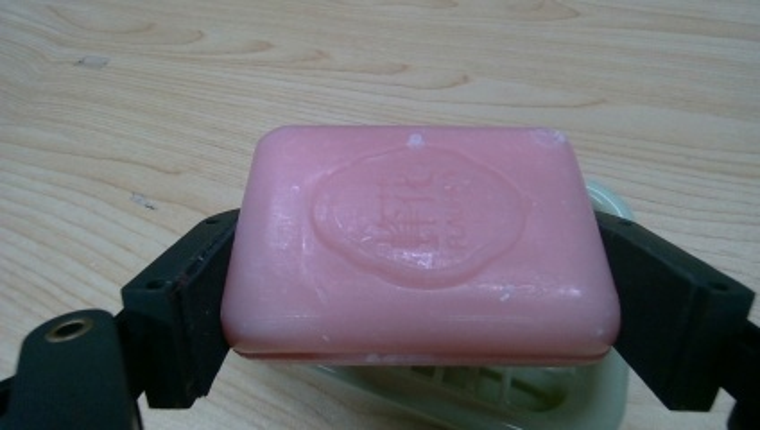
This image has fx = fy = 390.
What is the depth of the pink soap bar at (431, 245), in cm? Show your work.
Physical size ≈ 7.4 cm
Edges: (235, 245), (601, 245)
Size in the image = 601 - 235 = 366 px
Distance from the camera = focal length * physical size / size in the image = 390 * 7.4 / 366 = 7.9 cm
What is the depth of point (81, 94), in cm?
22.8
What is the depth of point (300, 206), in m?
0.081
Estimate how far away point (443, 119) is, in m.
0.188
